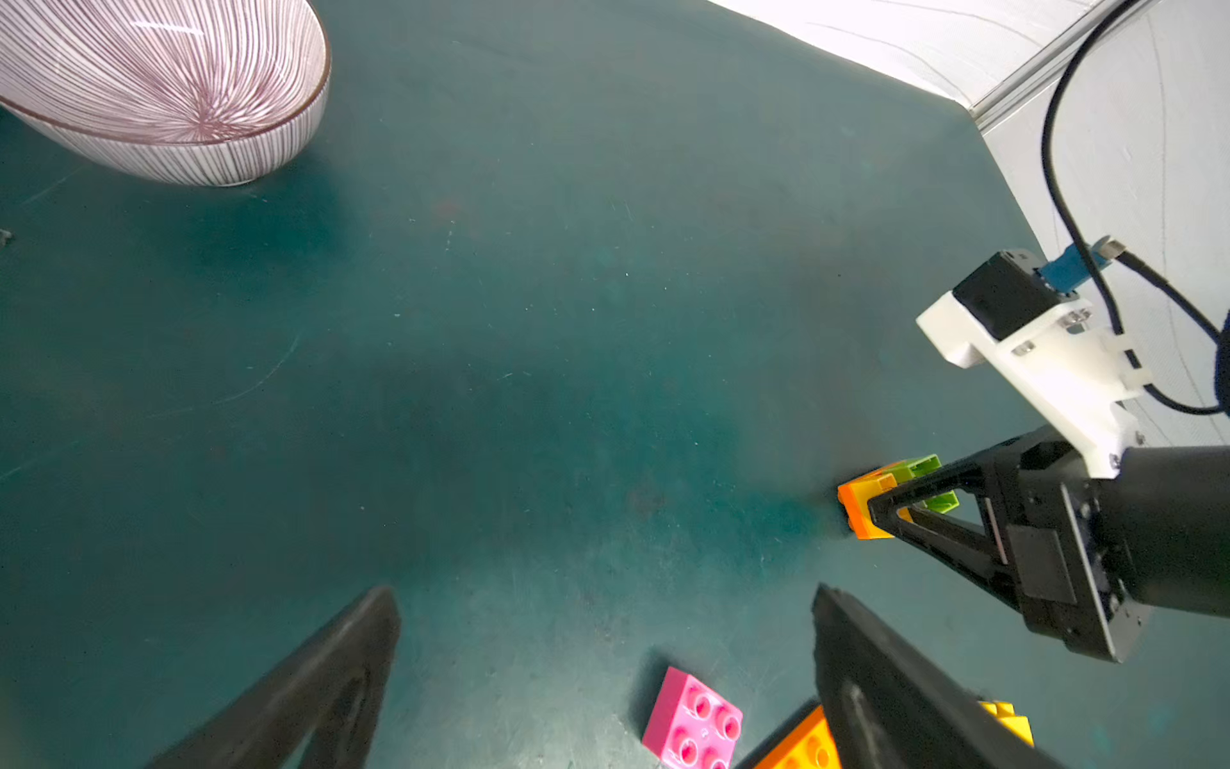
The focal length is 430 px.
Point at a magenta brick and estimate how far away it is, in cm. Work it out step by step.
Location: (692, 722)
Edge pixels: (652, 710), (738, 739)
Size in pixels = √((738 − 652)² + (739 − 710)²) = 91 px
True size ≈ 3.8 cm
Depth = focal length × true size ÷ size in pixels = 430 × 3.8 ÷ 91 = 18.0 cm
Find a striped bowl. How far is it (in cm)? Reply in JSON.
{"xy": [167, 86], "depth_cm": 19.9}
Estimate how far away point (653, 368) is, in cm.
25.6
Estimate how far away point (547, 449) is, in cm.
21.6
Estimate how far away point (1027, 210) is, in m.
0.557
